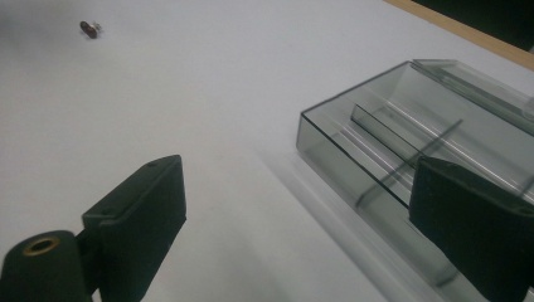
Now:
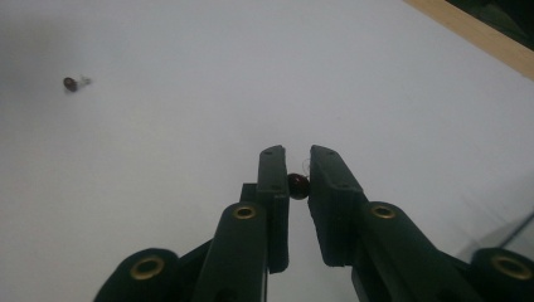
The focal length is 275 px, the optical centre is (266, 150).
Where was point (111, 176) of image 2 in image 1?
[120, 76]
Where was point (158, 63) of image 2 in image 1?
[151, 18]
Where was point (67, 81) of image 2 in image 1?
[82, 24]
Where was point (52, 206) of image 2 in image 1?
[77, 91]
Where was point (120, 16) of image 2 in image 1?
out of view
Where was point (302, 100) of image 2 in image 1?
[263, 36]
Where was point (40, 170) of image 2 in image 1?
[66, 74]
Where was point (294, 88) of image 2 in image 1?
[256, 30]
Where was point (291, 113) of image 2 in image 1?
[254, 43]
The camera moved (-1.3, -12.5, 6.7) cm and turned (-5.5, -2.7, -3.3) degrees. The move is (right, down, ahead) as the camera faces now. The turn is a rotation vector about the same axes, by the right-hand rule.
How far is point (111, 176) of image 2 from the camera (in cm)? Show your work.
Same point in image 1: (120, 76)
Lens distortion: small
Without the rotation = (120, 76) rotated by (5.5, 2.7, 3.3) degrees = (137, 41)
Shift in y = 41 - 176 = -135 px
Pixels from centre = 41 - 150 = -109 px
Depth = (focal length * move down - pixels from centre * move ahead) / shift = (275 * (-12.5) - (-109) * 6.7) / (-135) = (-3437.5 - (-730.3)) / (-135) = -2707.2 / (-135) = 20.1 cm
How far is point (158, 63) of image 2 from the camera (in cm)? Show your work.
Same point in image 1: (151, 18)
Lens distortion: small
Without the rotation = (151, 18) rotated by (5.5, 2.7, 3.3) degrees = (169, -20)
Shift in y = -20 - 63 = -83 px
Pixels from centre = -20 - 150 = -170 px
Depth = (focal length * move down - pixels from centre * move ahead) / shift = (275 * (-12.5) - (-170) * 6.7) / (-83) = (-3437.5 - (-1139)) / (-83) = -2298.5 / (-83) = 27.7 cm
